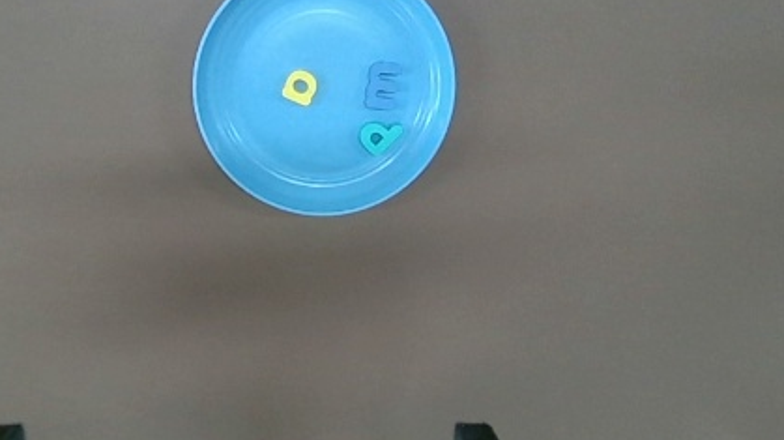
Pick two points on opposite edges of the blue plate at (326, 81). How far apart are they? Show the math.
Real size ≈ 19.6 cm
Edges: (193, 85), (453, 85)
Size in the image = 453 − 193 = 260 px
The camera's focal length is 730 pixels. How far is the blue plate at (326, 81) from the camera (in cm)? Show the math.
Depth = focal length × real size ÷ size in the image = 730 × 19.6 ÷ 260 = 55.0 cm
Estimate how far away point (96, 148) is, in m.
0.576
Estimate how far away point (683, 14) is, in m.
0.560
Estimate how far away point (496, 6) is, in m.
0.556
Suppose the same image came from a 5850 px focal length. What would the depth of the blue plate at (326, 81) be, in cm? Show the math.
Depth = focal length × real size ÷ size in the image = 5850 × 19.6 ÷ 260 = 441.0 cm
